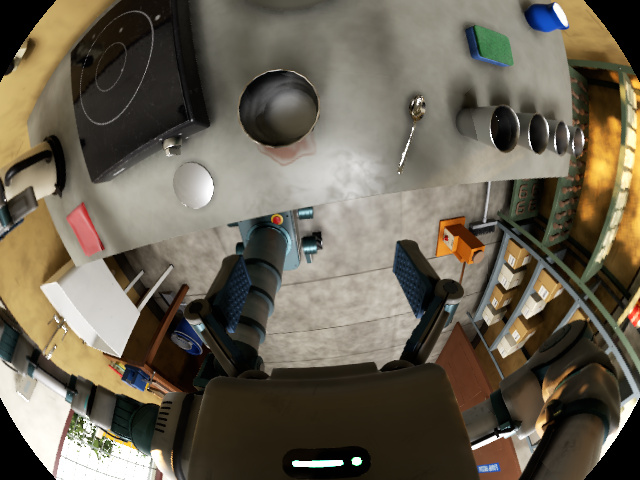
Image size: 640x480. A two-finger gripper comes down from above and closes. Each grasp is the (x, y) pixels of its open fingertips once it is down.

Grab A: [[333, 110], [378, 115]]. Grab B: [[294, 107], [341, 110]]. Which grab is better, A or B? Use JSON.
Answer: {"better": "B", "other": "misses"}

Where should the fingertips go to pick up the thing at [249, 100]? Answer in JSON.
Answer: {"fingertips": [[246, 138], [324, 128]]}

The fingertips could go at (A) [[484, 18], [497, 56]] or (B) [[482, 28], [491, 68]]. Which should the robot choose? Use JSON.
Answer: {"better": "B", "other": "finger_hits_object"}

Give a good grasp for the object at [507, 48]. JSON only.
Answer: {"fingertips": [[468, 23], [475, 64]]}

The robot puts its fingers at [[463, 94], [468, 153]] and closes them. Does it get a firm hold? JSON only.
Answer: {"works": false, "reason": "misses"}

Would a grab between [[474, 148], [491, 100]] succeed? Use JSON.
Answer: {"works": true}

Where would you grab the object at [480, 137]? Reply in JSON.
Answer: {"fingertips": [[480, 100], [480, 149]]}

